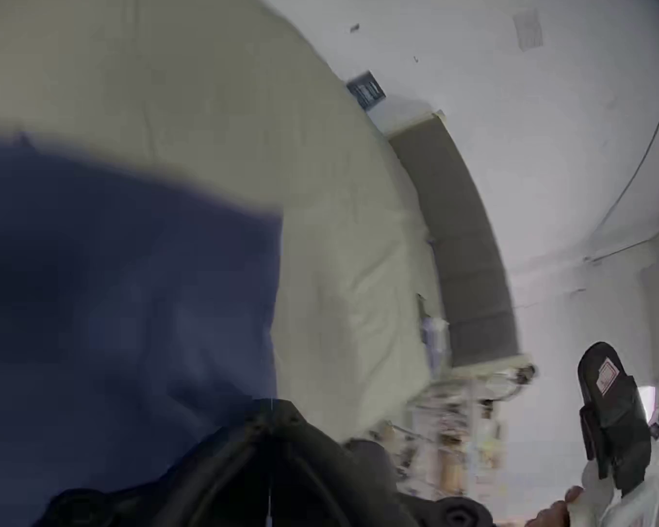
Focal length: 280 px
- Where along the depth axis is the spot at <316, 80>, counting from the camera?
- 22.2 inches.
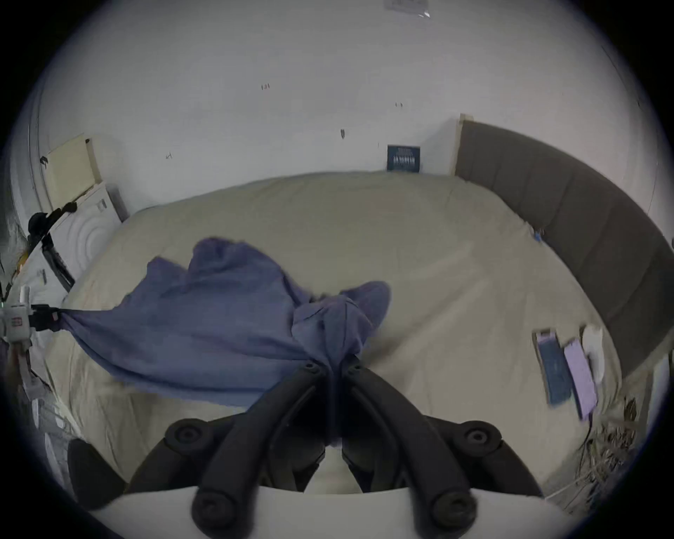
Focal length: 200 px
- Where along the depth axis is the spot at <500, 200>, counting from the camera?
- 20.5 inches.
